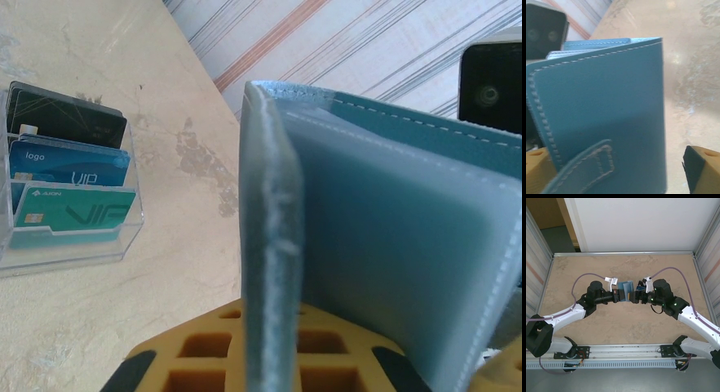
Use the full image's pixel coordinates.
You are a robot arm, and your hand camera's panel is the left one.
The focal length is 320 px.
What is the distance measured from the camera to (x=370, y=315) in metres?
0.068

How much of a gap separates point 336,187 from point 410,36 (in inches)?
24.29

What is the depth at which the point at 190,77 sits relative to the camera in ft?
1.897

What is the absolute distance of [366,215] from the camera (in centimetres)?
6.3

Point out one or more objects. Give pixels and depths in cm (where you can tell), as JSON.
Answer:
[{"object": "card holder", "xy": [383, 246], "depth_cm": 6.3}, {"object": "credit cards", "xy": [69, 183], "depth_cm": 23.8}, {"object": "clear stand", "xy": [123, 237]}]

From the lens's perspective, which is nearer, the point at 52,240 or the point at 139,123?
the point at 52,240

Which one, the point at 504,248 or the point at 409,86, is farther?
the point at 409,86

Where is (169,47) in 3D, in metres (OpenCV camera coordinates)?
(-0.159, -0.262, 0.567)

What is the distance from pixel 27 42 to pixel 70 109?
0.157m

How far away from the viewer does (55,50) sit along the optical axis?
0.358 m

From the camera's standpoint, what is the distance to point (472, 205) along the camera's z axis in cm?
5.3

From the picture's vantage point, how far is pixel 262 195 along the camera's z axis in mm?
52

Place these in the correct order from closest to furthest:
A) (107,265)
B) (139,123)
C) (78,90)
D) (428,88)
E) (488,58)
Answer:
(488,58) → (107,265) → (78,90) → (139,123) → (428,88)

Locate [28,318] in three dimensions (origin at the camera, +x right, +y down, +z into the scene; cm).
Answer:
(-16.4, 8.9, 22.5)

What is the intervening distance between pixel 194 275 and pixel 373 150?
33.5cm

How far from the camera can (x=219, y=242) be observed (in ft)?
1.398

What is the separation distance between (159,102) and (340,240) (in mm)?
455

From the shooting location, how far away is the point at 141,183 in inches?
14.44
